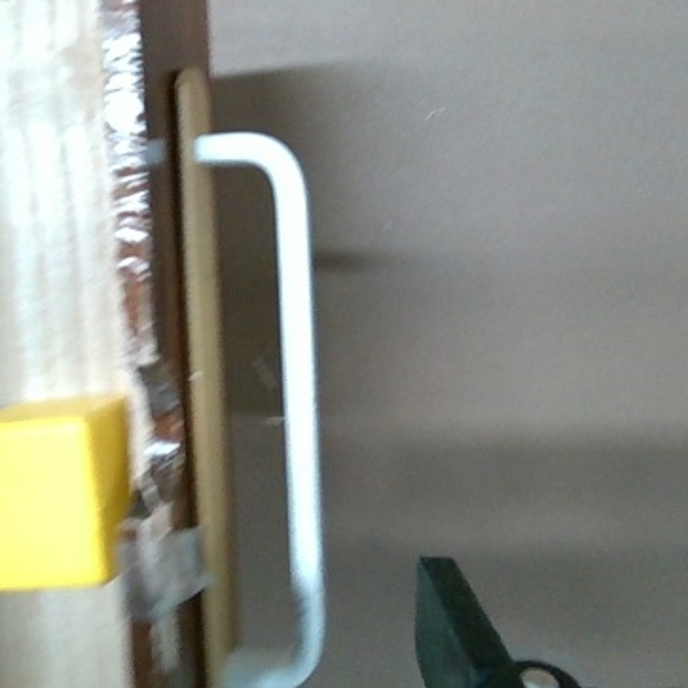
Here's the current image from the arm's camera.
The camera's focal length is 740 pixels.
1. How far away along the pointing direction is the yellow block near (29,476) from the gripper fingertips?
1.5 inches from the fingertips.
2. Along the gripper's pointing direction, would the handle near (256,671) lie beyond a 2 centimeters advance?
yes
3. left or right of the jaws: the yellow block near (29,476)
Left for the yellow block near (29,476).
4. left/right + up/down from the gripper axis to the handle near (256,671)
The gripper should go 0.5 inches right and 1.8 inches down.
